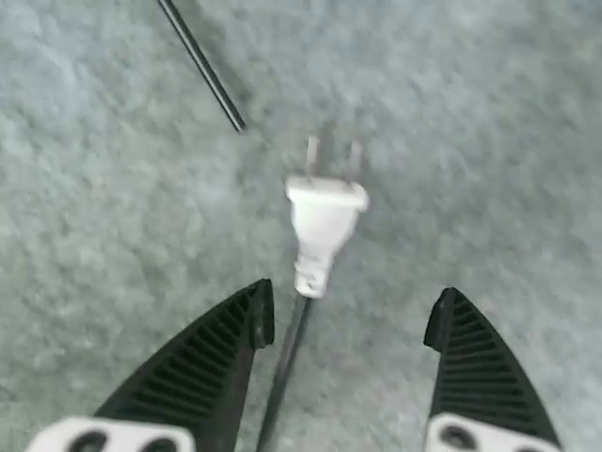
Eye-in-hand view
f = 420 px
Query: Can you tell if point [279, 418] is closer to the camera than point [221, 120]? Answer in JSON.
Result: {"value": false}
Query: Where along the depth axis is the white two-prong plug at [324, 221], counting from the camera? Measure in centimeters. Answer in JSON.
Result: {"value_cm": 13.8}
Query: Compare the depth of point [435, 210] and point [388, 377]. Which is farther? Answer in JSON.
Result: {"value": "point [388, 377]"}
